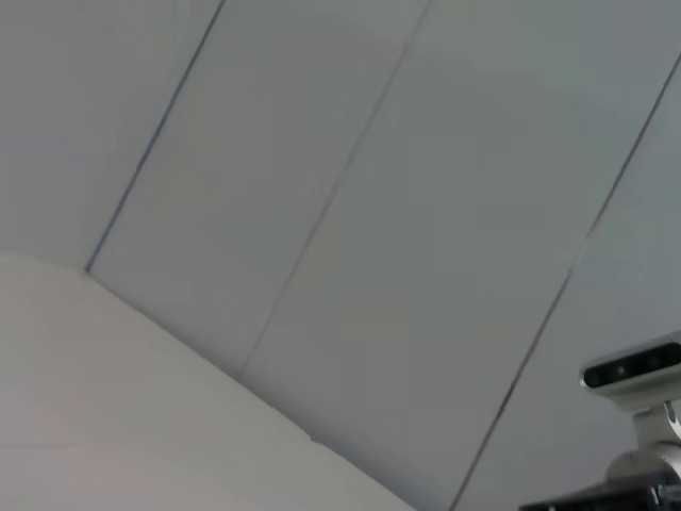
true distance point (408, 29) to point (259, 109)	30 centimeters.
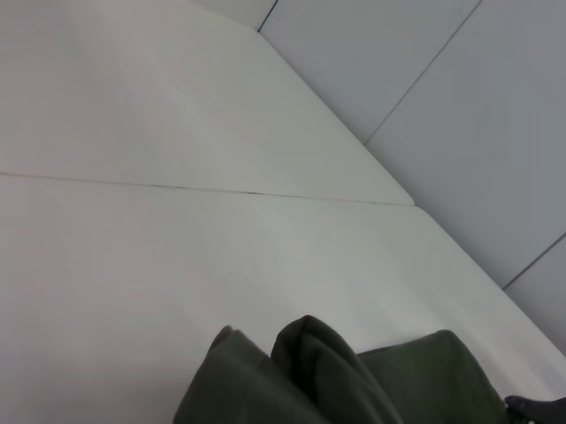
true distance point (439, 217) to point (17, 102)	78 centimeters.
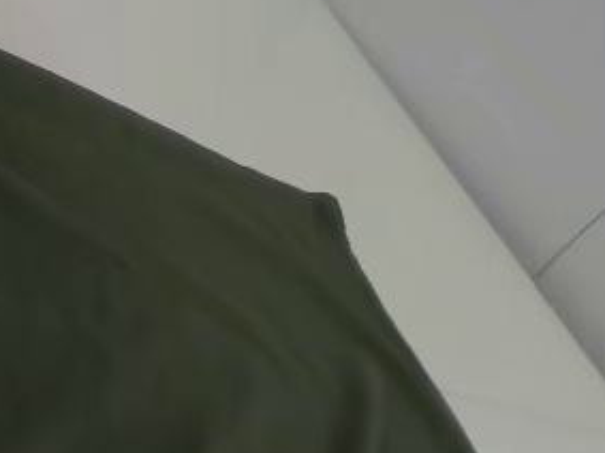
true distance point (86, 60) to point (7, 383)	32 centimeters.
